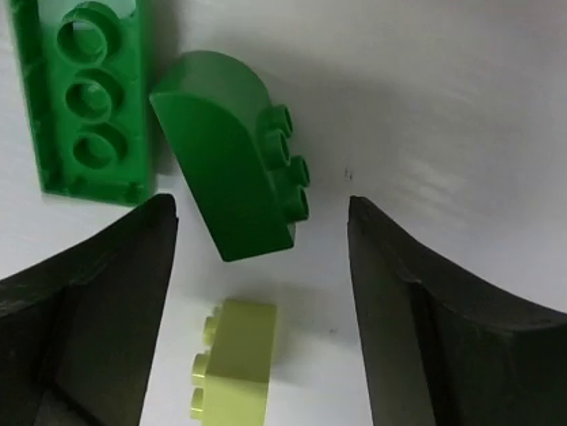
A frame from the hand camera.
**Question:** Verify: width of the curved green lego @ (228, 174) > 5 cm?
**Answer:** no

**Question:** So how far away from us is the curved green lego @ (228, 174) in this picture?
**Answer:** 124 mm

